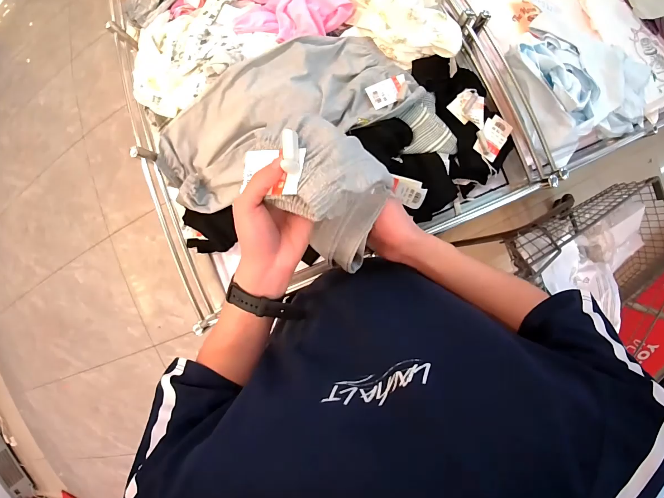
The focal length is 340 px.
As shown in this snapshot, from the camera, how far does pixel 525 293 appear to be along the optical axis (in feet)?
1.198

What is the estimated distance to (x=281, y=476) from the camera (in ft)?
0.618

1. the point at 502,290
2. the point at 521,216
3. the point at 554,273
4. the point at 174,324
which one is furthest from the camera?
the point at 174,324

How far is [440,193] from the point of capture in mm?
626

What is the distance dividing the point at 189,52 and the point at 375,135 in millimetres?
419

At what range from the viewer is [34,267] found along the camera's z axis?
149.2 centimetres

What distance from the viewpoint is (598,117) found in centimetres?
57.7

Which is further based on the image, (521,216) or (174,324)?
(174,324)

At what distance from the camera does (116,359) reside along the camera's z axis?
62.96 inches

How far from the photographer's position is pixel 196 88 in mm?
610

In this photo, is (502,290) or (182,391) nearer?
(182,391)

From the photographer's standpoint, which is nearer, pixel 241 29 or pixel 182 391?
pixel 182 391

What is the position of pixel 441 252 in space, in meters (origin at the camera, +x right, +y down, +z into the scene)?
(0.129, 0.005, 0.394)

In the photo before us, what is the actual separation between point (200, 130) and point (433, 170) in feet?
1.542

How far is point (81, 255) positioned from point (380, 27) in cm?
182.3

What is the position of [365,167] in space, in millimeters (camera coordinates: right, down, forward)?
(31, -75, 309)

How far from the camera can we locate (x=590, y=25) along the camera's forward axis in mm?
627

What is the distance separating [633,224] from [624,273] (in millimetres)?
294

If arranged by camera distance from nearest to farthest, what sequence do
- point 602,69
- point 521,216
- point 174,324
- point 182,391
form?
point 182,391 → point 602,69 → point 521,216 → point 174,324

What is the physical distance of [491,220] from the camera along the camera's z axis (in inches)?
57.25

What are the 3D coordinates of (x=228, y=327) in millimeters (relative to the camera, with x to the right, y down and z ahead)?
(-115, 88, 364)

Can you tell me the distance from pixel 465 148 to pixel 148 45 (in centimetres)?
73.5

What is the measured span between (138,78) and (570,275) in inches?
47.38
